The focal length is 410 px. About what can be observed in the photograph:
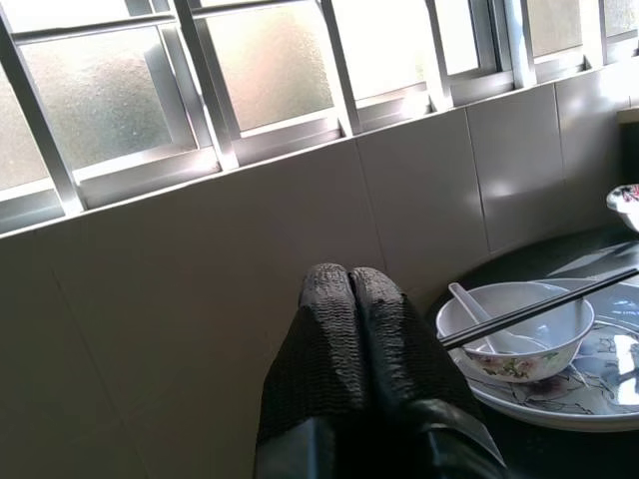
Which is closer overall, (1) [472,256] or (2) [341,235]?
(2) [341,235]

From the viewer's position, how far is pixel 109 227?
0.437 m

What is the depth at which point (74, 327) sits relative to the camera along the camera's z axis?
43.9cm

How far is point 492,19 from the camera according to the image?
71.1 centimetres

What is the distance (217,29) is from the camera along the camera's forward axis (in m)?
0.529

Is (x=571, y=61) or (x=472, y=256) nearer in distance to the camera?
(x=472, y=256)

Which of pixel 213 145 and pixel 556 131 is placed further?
pixel 556 131

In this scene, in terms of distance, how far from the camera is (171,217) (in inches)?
18.11

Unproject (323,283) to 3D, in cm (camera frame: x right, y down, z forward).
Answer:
(0.0, 0.9, 8.2)

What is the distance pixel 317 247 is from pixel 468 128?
0.964 ft

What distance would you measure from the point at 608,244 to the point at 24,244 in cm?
75.6

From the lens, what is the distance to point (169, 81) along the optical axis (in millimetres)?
526

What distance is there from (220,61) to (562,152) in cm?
57.1

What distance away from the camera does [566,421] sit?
0.284m

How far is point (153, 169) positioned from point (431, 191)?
1.261ft

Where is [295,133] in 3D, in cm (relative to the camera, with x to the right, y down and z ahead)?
(-3.9, -15.4, 57.9)

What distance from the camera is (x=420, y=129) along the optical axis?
22.34 inches

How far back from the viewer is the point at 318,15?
554mm

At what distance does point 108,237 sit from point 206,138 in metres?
0.183

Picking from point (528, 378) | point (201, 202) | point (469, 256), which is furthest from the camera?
point (469, 256)

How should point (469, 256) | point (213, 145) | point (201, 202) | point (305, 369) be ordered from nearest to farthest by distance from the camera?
point (305, 369), point (201, 202), point (213, 145), point (469, 256)

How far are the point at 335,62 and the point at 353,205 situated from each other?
20.2cm

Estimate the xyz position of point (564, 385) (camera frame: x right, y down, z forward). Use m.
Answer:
(0.206, 0.123, 0.340)
